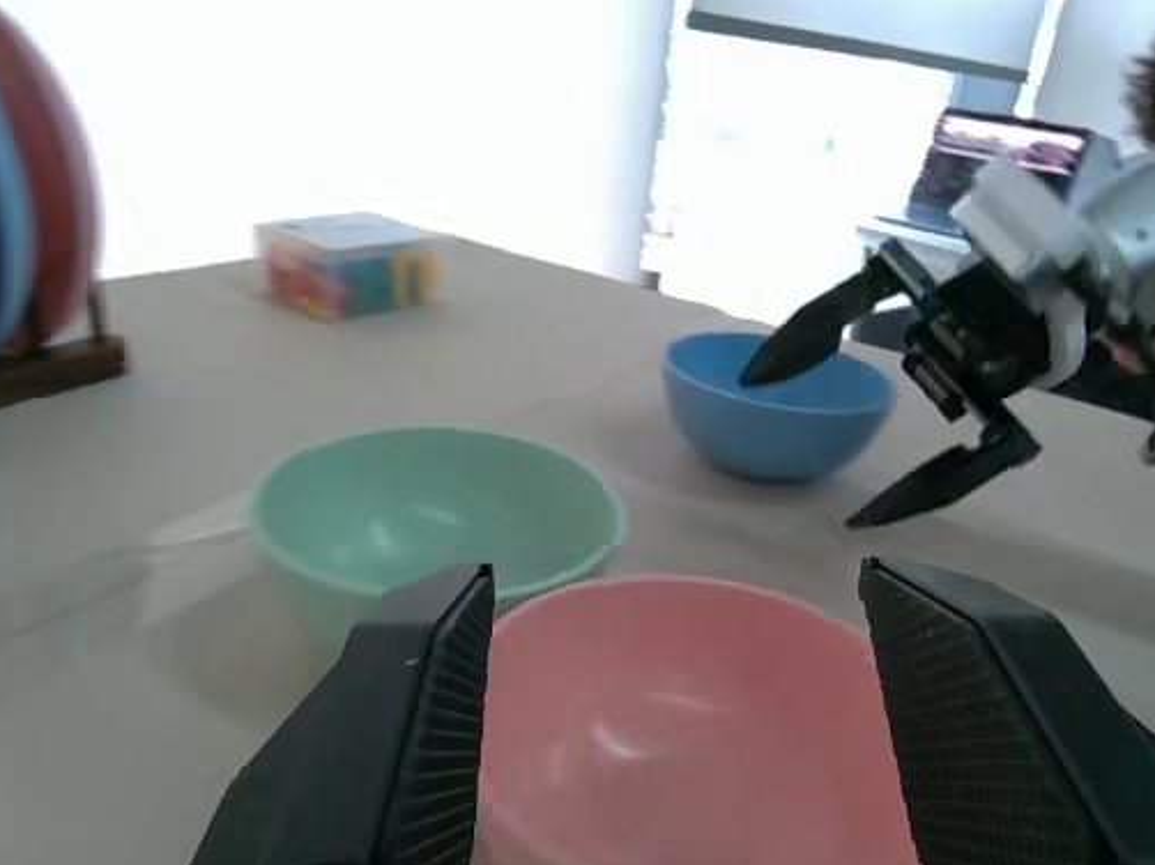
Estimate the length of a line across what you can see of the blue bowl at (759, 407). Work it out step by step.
Actual size ≈ 11.5 cm
Edge pixels: (665, 386), (875, 434)
Size in the image = √((875 - 665)² + (434 - 386)²) = 215 px
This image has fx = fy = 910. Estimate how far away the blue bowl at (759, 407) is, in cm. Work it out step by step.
Distance from the camera = focal length × actual size / size in the image = 910 × 11.5 / 215 = 48.7 cm
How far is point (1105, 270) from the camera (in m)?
0.372
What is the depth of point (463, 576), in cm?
9.4
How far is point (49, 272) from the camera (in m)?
0.498
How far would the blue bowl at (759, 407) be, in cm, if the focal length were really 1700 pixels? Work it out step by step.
Distance from the camera = focal length × actual size / size in the image = 1700 × 11.5 / 215 = 90.9 cm
